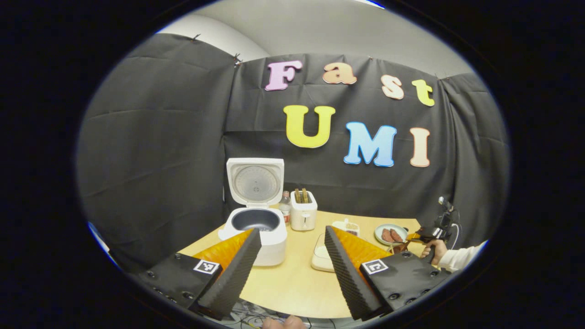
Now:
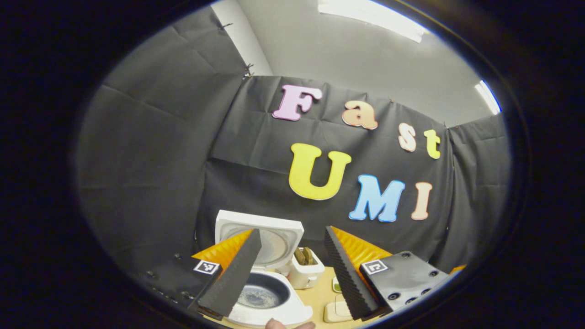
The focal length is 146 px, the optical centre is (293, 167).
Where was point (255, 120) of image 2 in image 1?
[253, 96]
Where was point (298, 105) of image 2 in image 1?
[283, 77]
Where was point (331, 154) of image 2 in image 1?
[316, 109]
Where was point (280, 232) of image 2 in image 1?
[269, 166]
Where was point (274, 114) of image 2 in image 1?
[266, 88]
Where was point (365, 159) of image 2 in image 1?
[350, 109]
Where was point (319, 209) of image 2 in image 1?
[316, 156]
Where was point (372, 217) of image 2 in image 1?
[367, 161]
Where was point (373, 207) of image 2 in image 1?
[366, 151]
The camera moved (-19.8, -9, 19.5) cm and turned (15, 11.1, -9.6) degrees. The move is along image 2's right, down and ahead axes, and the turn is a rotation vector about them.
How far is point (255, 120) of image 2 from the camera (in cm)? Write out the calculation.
Same point in image 1: (253, 96)
Lens distortion: too large to triangulate
Depth by eye ≈ 94.5 cm
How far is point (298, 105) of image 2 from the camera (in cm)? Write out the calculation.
Same point in image 1: (283, 77)
Lens distortion: too large to triangulate
Depth by eye ≈ 98.0 cm
